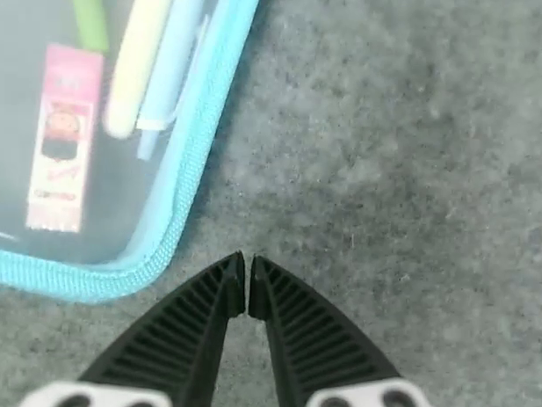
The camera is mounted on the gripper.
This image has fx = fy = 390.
The distance between the camera and the surface at <218, 393> comes out to 15.2 centimetres.
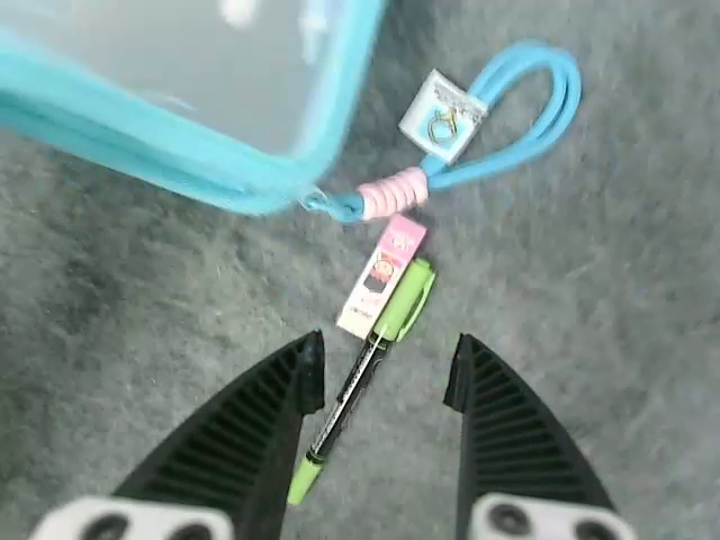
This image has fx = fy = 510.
The distance between the camera and the surface at <482, 397> comes out to 10.7 centimetres.
